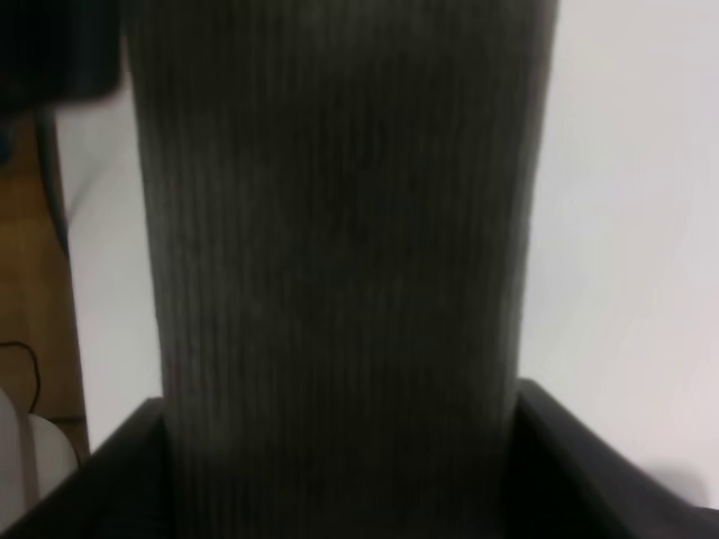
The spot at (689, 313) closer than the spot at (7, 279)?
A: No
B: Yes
B
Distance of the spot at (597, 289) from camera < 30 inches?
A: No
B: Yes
B
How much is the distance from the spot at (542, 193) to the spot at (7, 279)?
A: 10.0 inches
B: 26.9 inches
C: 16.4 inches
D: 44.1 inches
D
